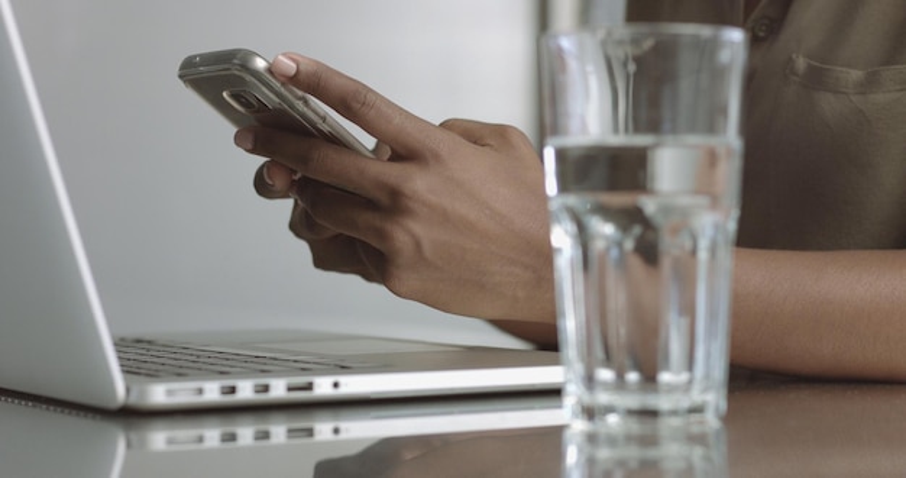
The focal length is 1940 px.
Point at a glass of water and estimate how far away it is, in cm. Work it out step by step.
Position in the image: (643, 212)
Edges: (643, 23), (643, 414)
Size in pixels = 414 - 23 = 391 px
Real size ≈ 15.5 cm
Depth = focal length · real size / size in pixels = 1940 · 15.5 / 391 = 76.9 cm
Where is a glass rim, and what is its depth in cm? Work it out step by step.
Position in the image: (653, 31)
Edges: (544, 32), (744, 29)
Size in pixels = √((744 - 544)² + (32 - 29)²) = 200 px
Real size ≈ 7.7 cm
Depth = focal length · real size / size in pixels = 1940 · 7.7 / 200 = 74.7 cm
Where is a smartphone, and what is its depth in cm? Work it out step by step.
Position in the image: (259, 96)
Edges: (183, 61), (372, 154)
Size in pixels = √((372 - 183)² + (154 - 61)²) = 211 px
Real size ≈ 11.4 cm
Depth = focal length · real size / size in pixels = 1940 · 11.4 / 211 = 104.8 cm
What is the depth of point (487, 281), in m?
1.154
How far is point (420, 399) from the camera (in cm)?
102.0
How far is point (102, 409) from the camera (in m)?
0.977
